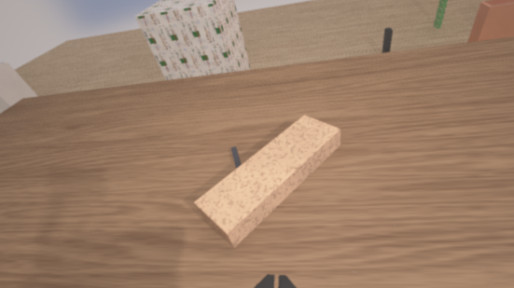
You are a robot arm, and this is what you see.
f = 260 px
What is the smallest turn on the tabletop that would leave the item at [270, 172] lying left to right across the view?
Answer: 43 degrees.
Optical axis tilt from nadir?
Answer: 51 degrees.
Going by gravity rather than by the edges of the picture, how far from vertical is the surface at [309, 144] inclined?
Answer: 90 degrees.
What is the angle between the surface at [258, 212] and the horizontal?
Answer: 90 degrees.
